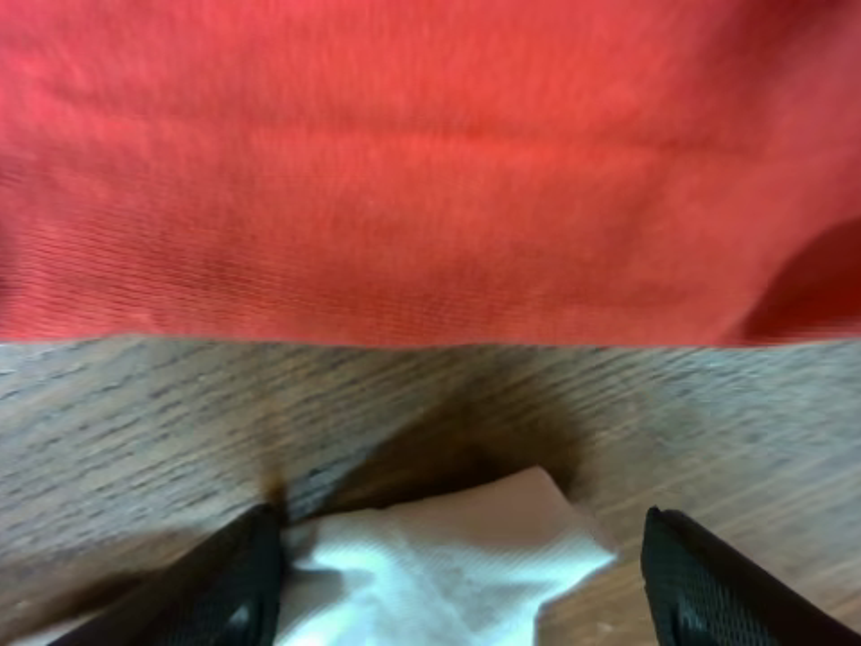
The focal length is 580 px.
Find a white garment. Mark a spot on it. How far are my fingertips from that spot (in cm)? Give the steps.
Where the fingertips would meet: pixel (474, 535), depth ≈ 9.5 cm
White garment: pixel (438, 571), depth ≈ 9.5 cm
Ahead = object depth - fingertip depth = 9.5 - 9.5 = 0.0 cm
Right of the fingertips ≈ -0.6 cm
Down from the fingertips ≈ 0.6 cm
Distance = √(ahead² + right² + down²) = √(0.0² + (-0.6)² + 0.6²) = 0.8 cm
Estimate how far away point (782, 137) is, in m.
0.09
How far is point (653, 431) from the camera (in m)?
0.10
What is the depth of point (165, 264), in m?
0.08
